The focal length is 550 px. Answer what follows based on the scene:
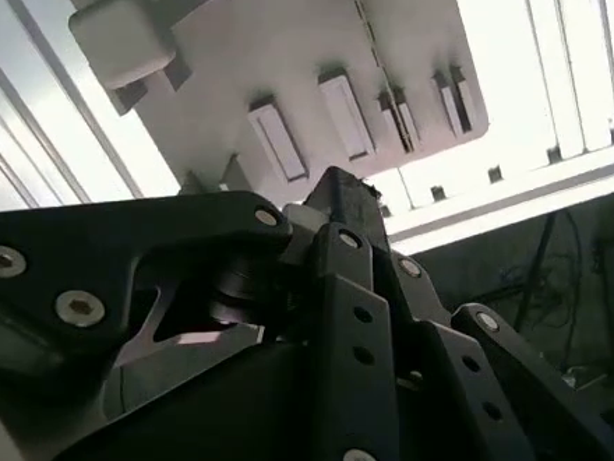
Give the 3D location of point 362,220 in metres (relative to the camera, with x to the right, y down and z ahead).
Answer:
(0.014, -0.003, 0.144)

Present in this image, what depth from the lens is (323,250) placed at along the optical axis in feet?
0.366

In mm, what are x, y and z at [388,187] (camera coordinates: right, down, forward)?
(57, -30, 386)

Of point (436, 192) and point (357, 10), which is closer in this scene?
point (357, 10)

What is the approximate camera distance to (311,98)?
1.131 ft

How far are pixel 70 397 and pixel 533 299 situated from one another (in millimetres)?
1524

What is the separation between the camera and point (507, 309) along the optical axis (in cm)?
145.6

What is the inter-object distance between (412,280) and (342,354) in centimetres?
4.8

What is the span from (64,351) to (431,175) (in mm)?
338

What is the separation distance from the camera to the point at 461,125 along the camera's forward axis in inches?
12.92

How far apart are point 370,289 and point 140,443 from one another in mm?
57

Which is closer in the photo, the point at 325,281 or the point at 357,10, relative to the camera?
the point at 325,281

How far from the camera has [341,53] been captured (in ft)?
1.081

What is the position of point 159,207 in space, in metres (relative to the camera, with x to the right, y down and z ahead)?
(-0.026, -0.004, 0.099)

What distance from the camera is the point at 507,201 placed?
387 mm

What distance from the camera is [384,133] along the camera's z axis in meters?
0.353

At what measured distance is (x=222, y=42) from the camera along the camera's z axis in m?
0.330

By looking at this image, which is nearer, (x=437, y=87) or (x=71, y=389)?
(x=71, y=389)

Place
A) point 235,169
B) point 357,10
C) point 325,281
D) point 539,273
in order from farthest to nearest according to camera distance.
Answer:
1. point 539,273
2. point 235,169
3. point 357,10
4. point 325,281

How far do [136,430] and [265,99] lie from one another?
0.985 feet

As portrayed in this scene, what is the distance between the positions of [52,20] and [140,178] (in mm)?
113

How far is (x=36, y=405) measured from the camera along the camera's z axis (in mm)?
69

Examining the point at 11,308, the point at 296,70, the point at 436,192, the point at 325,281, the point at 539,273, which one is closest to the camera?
the point at 11,308
